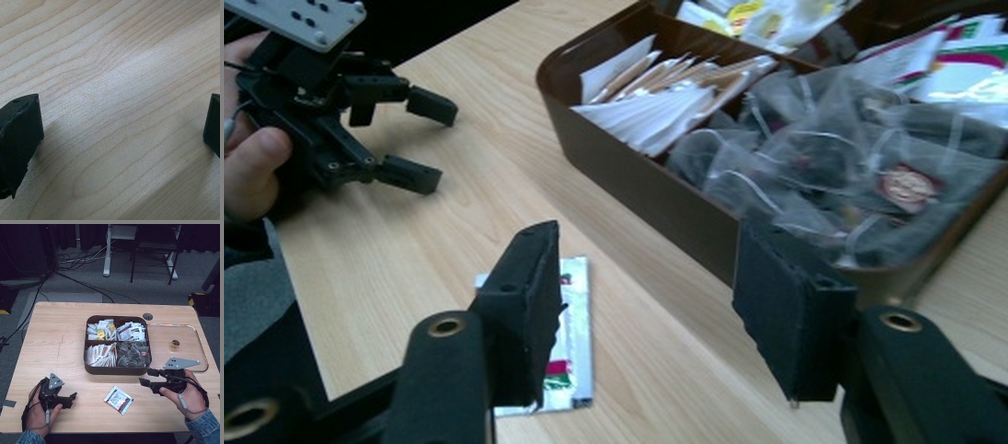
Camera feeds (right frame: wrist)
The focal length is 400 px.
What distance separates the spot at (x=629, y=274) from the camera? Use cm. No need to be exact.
23 cm
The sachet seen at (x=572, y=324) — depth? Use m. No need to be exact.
0.22 m
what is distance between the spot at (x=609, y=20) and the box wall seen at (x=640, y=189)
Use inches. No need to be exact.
6 in
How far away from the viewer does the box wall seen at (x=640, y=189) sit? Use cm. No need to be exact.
23 cm
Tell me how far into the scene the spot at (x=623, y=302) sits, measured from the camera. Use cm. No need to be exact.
22 cm
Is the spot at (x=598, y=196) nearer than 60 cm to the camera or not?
yes
